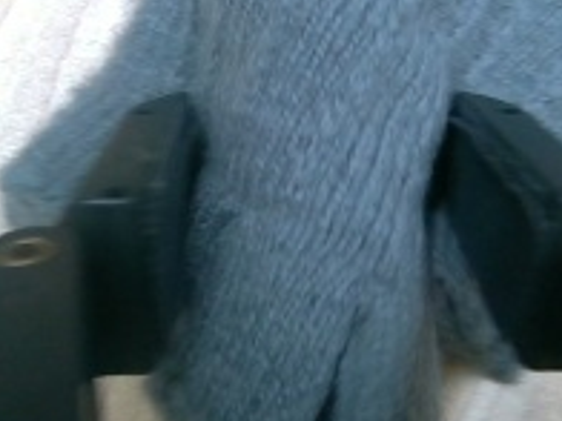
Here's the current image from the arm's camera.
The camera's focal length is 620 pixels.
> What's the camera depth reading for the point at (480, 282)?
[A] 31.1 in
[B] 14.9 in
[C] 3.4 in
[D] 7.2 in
C
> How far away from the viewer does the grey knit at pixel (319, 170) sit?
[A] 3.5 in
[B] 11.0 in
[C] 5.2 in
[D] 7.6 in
A
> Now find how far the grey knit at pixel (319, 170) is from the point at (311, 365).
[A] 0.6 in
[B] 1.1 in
B
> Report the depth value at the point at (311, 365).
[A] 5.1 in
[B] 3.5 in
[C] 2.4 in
B
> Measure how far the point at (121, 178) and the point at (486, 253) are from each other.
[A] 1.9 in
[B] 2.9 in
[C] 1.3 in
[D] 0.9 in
A
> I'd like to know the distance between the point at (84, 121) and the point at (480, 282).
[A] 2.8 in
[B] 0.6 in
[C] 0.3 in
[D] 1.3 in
A
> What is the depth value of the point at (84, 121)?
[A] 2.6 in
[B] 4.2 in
B
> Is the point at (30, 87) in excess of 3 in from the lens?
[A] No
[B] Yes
B
